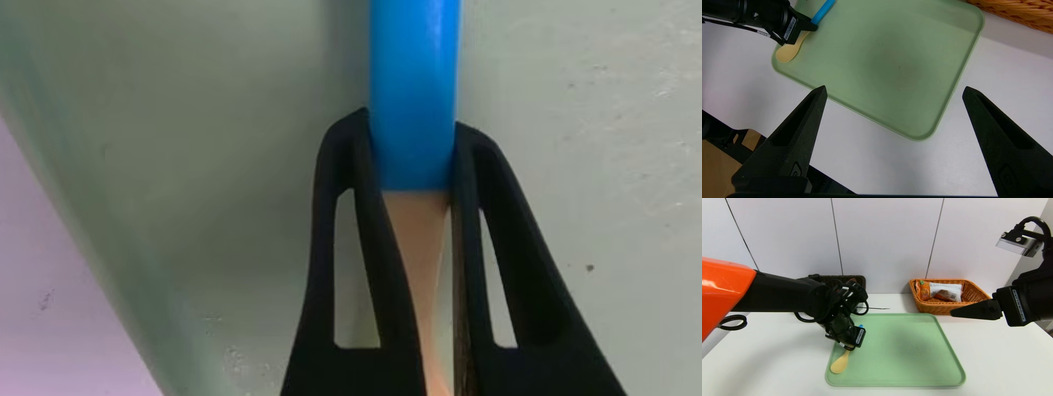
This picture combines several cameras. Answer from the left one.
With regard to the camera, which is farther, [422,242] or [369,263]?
[422,242]

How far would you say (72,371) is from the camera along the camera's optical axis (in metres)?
0.149

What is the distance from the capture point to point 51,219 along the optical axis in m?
0.134

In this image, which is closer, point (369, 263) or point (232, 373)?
point (369, 263)

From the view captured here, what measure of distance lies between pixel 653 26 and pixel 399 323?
0.070 m

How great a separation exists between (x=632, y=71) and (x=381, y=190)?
54 millimetres

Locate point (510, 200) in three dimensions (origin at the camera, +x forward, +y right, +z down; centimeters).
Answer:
(13.0, 3.1, 0.0)

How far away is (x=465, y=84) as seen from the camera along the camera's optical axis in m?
0.123

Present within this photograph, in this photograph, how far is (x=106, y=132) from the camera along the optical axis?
0.125m

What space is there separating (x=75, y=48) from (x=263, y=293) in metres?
0.058

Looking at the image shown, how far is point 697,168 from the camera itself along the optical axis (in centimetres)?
13.1

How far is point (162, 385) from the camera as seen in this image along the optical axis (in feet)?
0.488

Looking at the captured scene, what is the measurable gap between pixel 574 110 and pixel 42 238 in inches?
4.20

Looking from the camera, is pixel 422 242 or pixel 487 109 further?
pixel 422 242

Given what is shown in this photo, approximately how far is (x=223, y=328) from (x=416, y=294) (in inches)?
1.73

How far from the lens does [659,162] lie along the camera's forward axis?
0.426 feet

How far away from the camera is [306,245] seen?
135mm

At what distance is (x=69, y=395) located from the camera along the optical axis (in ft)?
0.495

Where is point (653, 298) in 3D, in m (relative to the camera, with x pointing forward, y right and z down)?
(0.142, 0.064, 0.021)

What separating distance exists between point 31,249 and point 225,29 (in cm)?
6.1

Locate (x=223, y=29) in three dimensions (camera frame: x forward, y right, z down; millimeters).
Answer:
(118, -22, -30)
